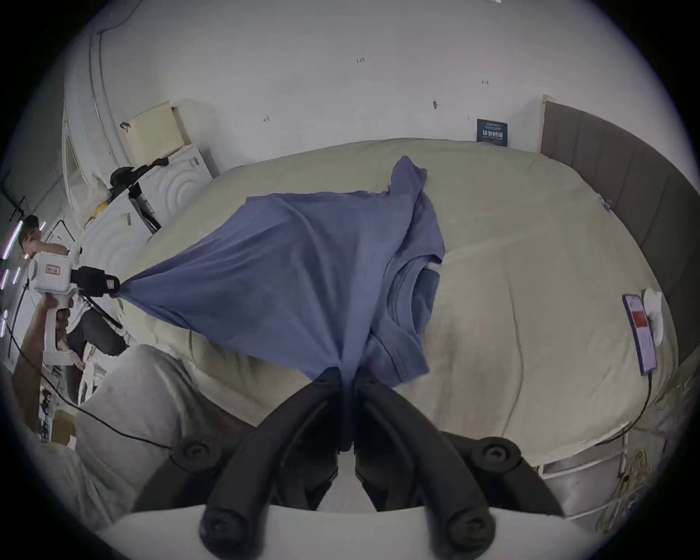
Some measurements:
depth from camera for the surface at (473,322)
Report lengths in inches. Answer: 8.8
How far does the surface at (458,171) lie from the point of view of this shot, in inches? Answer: 19.2
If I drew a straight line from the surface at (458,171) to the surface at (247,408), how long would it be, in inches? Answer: 28.0
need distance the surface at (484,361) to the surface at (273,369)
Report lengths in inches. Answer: 10.2
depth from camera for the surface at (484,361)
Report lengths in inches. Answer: 7.5
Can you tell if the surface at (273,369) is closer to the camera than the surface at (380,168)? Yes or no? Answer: yes
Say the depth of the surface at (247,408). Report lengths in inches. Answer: 8.6
